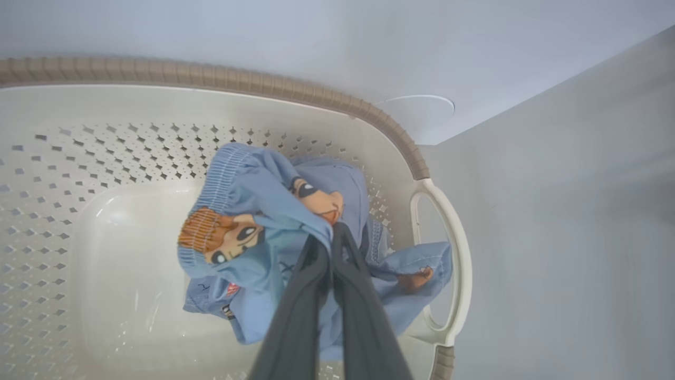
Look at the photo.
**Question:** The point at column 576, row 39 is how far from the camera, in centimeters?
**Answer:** 14.0 cm

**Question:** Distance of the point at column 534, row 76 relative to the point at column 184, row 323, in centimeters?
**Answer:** 35.7 cm

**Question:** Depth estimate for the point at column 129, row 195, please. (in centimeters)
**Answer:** 23.2 cm

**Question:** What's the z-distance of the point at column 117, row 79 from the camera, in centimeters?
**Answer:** 12.1 cm

